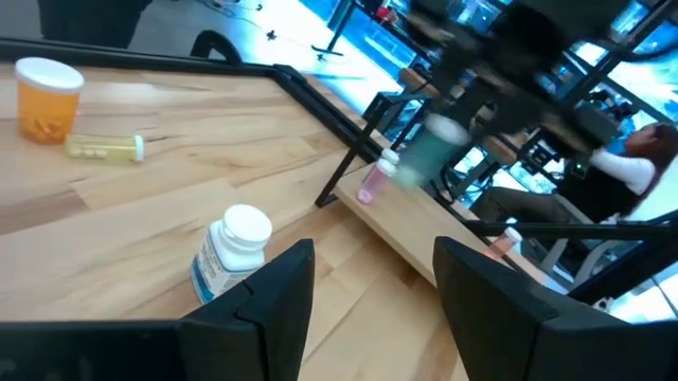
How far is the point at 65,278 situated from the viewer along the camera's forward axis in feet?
0.813

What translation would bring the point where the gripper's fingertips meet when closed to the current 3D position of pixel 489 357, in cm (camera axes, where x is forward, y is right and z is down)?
(-3.6, 2.2, 1.6)

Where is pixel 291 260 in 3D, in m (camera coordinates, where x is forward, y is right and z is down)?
(0.087, -0.013, 0.017)

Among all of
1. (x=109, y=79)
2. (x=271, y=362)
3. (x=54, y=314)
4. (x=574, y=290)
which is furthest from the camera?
(x=574, y=290)

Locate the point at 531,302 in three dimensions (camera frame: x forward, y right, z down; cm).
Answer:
(6.4, 3.5, 2.0)

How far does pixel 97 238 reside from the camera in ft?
0.927

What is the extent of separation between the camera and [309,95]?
2.444 feet

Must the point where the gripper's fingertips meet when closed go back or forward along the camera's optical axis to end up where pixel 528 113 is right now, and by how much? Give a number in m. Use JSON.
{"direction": "forward", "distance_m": 0.142}

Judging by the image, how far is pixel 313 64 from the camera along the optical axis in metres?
3.673

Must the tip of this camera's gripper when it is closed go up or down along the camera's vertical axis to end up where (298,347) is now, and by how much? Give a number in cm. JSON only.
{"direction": "down", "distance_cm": 1.9}

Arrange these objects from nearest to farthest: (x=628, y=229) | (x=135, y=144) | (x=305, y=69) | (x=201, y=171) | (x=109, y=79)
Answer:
(x=135, y=144) → (x=201, y=171) → (x=109, y=79) → (x=628, y=229) → (x=305, y=69)

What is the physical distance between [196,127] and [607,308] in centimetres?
67.8

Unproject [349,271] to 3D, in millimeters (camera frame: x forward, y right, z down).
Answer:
(423, 8, 96)

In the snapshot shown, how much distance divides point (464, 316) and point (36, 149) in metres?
0.391

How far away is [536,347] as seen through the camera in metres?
0.058

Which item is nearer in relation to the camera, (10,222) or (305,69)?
(10,222)

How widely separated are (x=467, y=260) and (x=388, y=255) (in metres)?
0.412

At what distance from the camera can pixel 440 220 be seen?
1.832 ft

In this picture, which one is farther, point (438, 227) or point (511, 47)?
point (438, 227)

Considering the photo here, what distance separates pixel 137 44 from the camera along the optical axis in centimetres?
218.7

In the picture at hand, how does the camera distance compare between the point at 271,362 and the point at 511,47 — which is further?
the point at 511,47

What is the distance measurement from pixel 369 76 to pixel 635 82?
8.741 feet

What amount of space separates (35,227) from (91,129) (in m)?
0.142

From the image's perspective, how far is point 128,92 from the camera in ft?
1.445

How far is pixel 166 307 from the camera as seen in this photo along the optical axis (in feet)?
0.895

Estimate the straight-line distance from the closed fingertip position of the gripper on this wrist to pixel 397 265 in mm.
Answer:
393

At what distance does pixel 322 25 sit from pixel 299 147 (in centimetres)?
446.3
